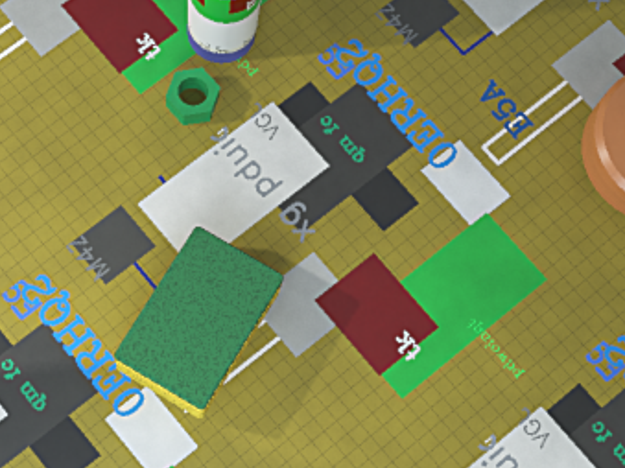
The sponge @ (198,321) sits 796 mm from the camera.
The camera's distance to the spot at (622,175) comes out to 860 mm.
The spot at (176,277) is at a depth of 803 mm.
